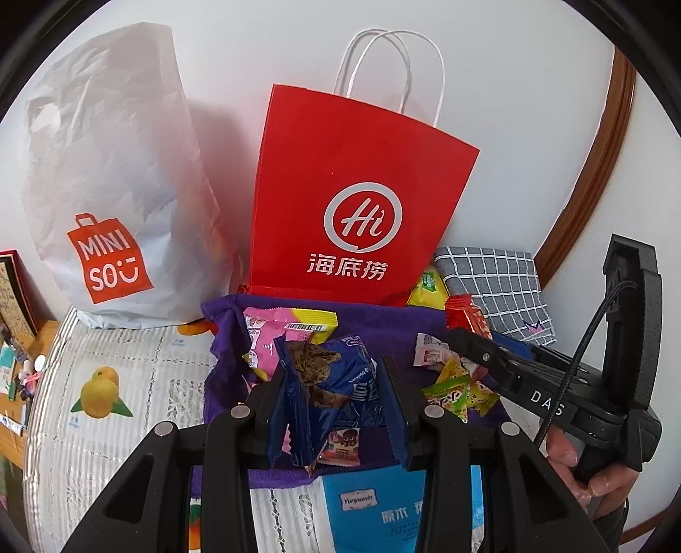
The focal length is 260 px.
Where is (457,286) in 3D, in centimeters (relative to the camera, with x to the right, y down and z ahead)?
(19.5, -1.4, 39.1)

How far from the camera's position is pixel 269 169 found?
209mm

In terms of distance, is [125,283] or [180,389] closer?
[125,283]

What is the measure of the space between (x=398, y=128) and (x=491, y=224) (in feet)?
1.16

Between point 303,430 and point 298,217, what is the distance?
20.4 cm

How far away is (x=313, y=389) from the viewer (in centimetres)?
10.6

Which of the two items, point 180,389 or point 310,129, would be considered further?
point 180,389

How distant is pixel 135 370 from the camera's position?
0.717ft

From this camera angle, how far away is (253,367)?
239 mm

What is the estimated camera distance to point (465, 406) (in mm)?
240

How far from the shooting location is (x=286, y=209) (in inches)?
9.48

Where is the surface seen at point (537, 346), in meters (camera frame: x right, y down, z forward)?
(0.167, 0.042, 0.167)

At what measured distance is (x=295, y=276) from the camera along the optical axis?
303 millimetres

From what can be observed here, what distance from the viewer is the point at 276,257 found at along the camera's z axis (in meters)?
0.28

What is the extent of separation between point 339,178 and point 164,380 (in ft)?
0.90

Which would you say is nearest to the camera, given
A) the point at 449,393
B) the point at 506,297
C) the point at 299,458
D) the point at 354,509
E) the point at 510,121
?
the point at 299,458

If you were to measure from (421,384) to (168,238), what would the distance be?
32.5 centimetres
